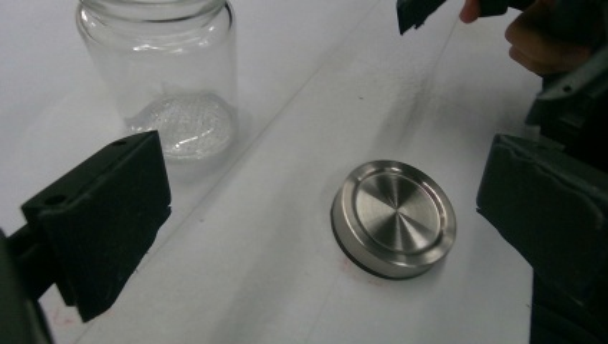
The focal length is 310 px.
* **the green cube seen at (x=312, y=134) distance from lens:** Can't see any green cube.
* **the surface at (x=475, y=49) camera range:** 352 millimeters.
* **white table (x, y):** (x=274, y=287)
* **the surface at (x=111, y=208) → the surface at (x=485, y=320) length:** 194 millimeters.
